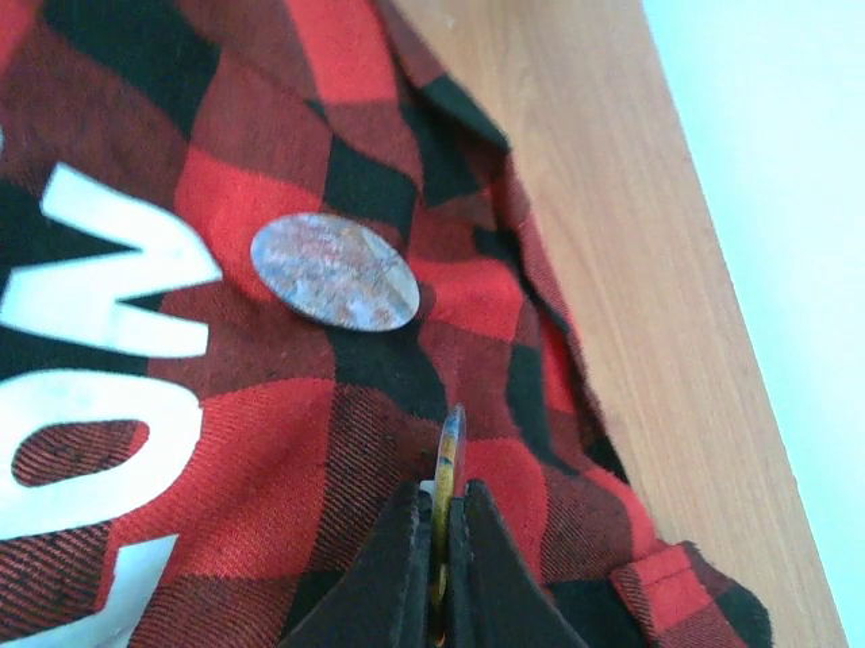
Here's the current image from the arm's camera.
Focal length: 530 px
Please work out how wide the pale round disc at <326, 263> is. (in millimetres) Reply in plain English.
Measured across, the pale round disc at <326, 263> comes to 48 millimetres.
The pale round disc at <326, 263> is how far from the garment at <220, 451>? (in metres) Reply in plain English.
As the crow flies, the garment at <220, 451> to the pale round disc at <326, 263> is 0.061 metres.
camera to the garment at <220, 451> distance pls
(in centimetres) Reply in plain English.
Seen from the camera, the garment at <220, 451> lies at a depth of 10.2 centimetres.
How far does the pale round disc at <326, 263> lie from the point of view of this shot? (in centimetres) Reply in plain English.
The depth of the pale round disc at <326, 263> is 14.6 centimetres.
